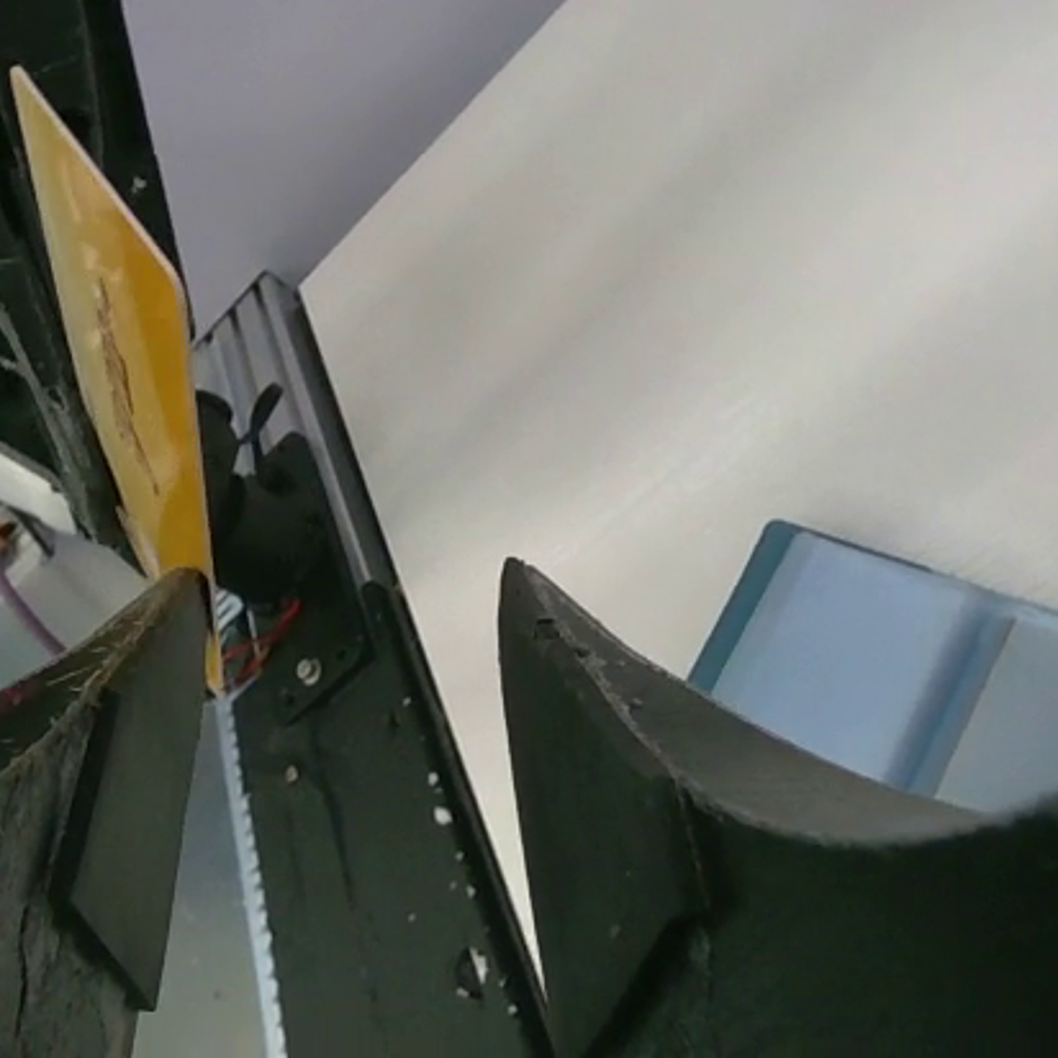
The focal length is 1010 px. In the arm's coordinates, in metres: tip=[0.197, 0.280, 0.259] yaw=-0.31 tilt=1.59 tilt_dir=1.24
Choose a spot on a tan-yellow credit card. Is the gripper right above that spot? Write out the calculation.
Tan-yellow credit card: at (119, 294)
Where the gripper would land: (941, 936)
Error right in the image ≈ 0.002 m
Error up in the image ≈ 0.023 m
Image right, in the arm's axes = (cos(yaw), sin(yaw)) = (cos(-0.31), sin(-0.31)) = (0.952, -0.305)
Image up, in the arm's axes = (-sin(yaw), cos(yaw)) = (0.305, 0.952)
Move = error right × image right + error up × image up = 0.002 × (0.952, -0.305) + 0.023 × (0.305, 0.952) = (0.009, 0.021) m
New position = tip + move = (0.197, 0.280) + (0.009, 0.021) = (0.206, 0.301) m
Length of the move = √(0.009² + 0.021²) = 0.023 m
Lined up (within 0.02 m)? 0.023 ≥ 0.02, so no
